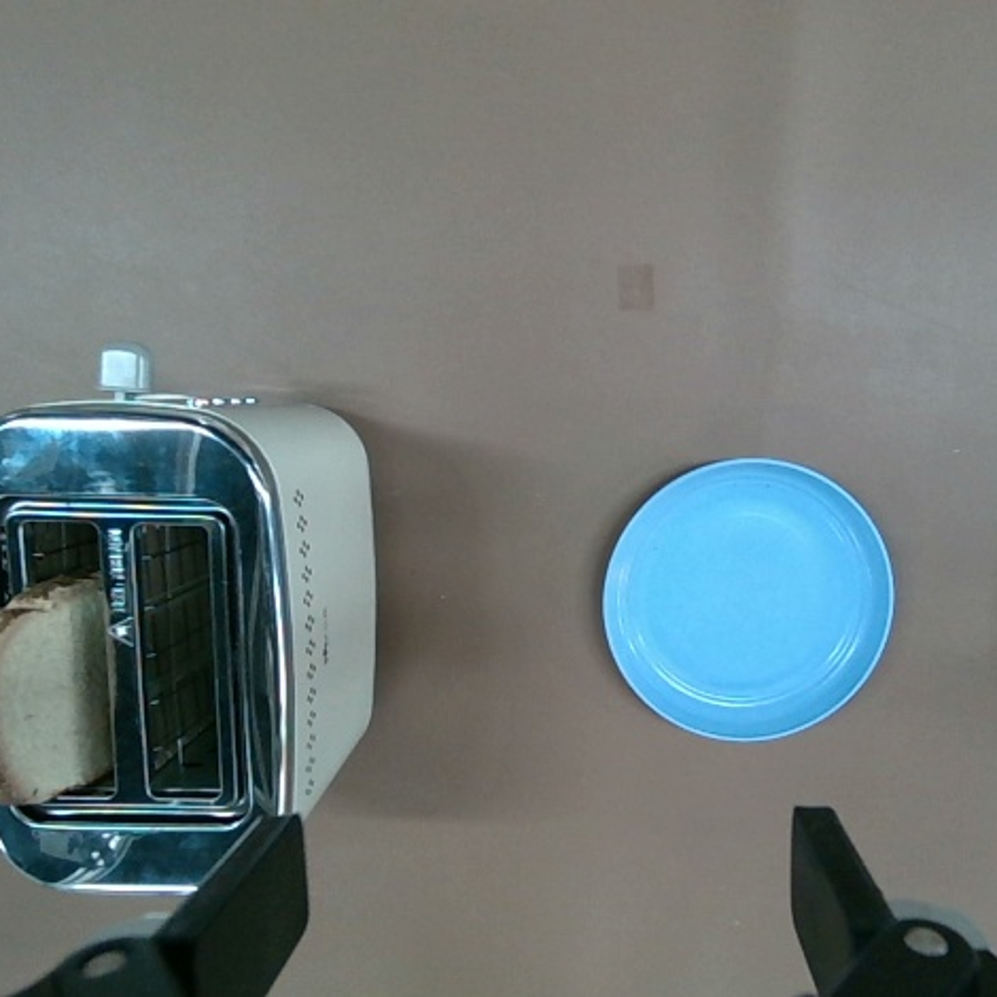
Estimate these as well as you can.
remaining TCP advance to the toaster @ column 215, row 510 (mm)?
224 mm

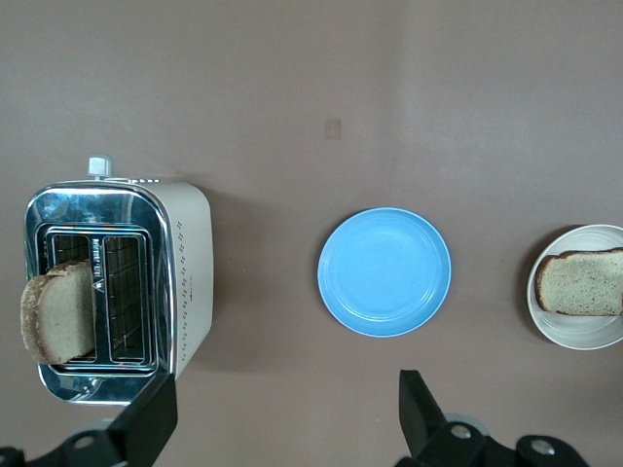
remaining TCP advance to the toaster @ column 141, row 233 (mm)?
225 mm

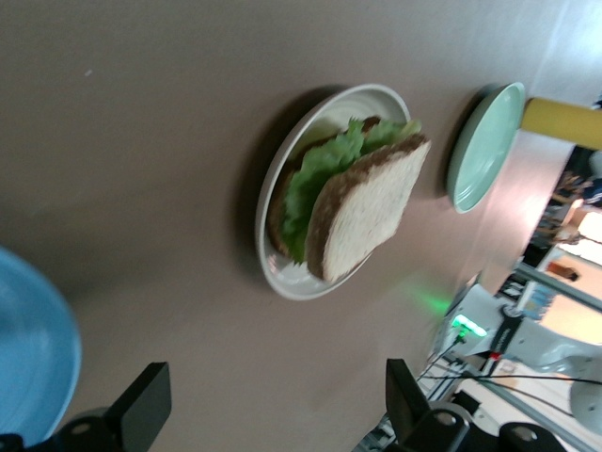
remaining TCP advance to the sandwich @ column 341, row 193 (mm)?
89 mm

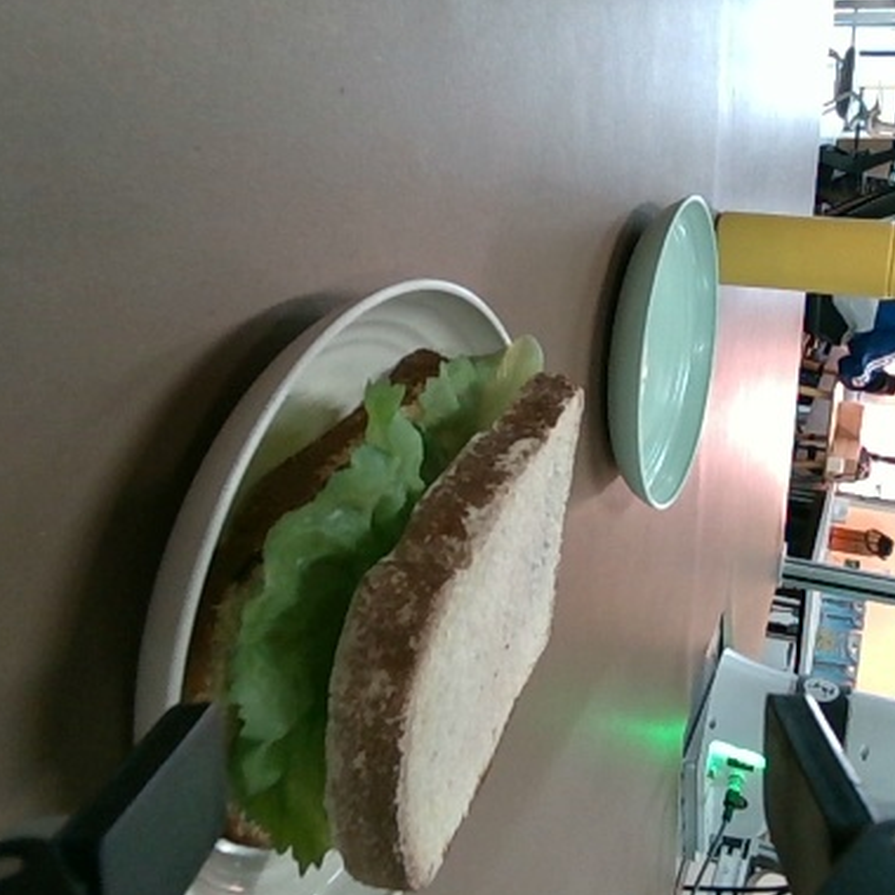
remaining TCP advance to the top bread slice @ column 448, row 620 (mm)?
46 mm

